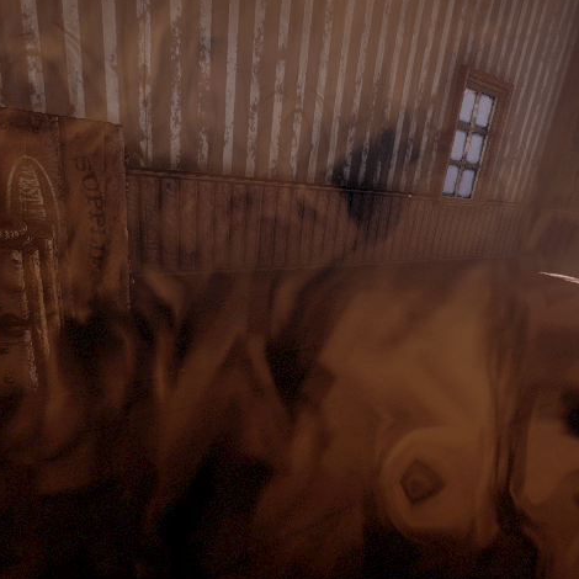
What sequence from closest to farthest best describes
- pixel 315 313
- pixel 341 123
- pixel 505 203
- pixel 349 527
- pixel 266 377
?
pixel 349 527 → pixel 266 377 → pixel 315 313 → pixel 341 123 → pixel 505 203

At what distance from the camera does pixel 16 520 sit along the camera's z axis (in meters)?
1.09

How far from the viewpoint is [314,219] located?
161 inches

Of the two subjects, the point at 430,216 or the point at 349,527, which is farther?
the point at 430,216

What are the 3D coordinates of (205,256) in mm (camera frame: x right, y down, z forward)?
(-745, -281, 3572)

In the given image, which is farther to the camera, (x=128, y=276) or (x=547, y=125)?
(x=547, y=125)

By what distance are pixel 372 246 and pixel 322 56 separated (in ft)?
6.59

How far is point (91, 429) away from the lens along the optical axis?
4.86 feet

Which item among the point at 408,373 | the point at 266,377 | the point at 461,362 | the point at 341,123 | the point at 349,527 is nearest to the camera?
the point at 349,527

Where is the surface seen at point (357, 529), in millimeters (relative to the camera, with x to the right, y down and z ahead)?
(209, 727, 1149)

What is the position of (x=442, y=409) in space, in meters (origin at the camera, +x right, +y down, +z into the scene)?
(0.73, 0.58, 1.83)

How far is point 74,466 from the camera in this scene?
4.26 feet

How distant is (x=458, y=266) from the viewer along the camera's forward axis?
5202 mm

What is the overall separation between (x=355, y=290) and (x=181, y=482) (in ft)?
8.59

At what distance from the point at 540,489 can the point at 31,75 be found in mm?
3519

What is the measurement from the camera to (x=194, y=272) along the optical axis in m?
3.56

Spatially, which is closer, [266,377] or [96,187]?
[266,377]

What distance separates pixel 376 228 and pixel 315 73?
1738 mm

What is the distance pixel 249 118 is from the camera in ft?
11.4

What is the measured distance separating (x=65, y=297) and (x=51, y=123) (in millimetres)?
894

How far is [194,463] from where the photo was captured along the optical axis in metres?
1.35

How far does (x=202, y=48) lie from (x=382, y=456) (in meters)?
3.12

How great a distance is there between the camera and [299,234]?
4049 mm
